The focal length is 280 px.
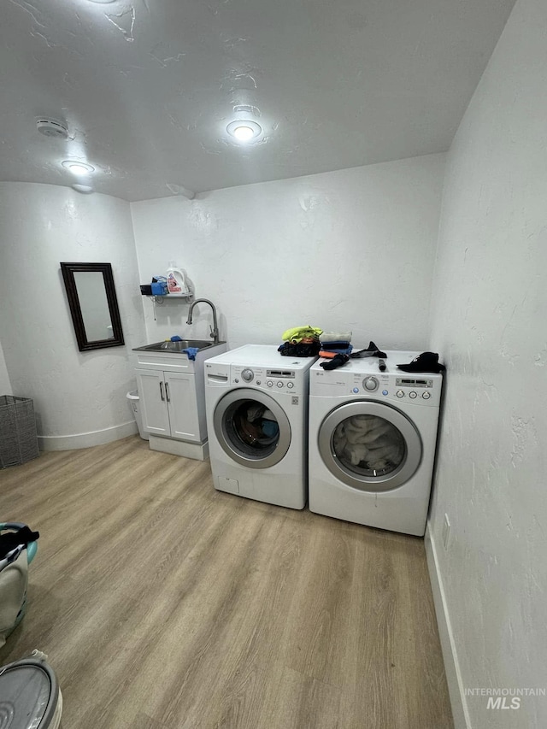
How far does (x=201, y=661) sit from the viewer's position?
1.05m

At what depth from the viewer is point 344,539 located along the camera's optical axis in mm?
1558

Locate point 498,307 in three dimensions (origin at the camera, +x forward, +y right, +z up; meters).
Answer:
(0.80, 0.65, 0.16)

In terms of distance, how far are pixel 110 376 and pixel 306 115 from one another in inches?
101

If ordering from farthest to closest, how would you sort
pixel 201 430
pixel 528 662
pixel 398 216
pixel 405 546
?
pixel 201 430 > pixel 398 216 > pixel 405 546 > pixel 528 662

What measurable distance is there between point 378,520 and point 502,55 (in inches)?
78.6

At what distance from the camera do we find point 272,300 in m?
2.40

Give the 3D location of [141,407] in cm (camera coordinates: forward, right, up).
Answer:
(252, -119, -38)

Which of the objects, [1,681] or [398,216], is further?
[398,216]

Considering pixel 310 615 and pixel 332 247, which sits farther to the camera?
pixel 332 247

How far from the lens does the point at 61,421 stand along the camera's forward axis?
2559 mm

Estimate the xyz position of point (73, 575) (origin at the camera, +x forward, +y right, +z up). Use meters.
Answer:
(1.39, -0.99, -1.05)

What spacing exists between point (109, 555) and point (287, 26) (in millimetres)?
2388

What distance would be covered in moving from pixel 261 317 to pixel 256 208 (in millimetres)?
882

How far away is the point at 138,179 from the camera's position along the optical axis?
2.10 meters

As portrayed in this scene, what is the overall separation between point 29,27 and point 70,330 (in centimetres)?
201

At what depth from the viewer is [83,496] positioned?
1959 millimetres

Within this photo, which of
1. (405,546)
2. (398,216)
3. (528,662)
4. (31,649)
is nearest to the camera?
(528,662)

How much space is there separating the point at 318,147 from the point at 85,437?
9.82ft

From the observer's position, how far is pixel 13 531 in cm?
143

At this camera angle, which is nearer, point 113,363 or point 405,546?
point 405,546

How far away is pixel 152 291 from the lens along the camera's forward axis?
2.54 metres

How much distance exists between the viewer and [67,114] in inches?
52.4
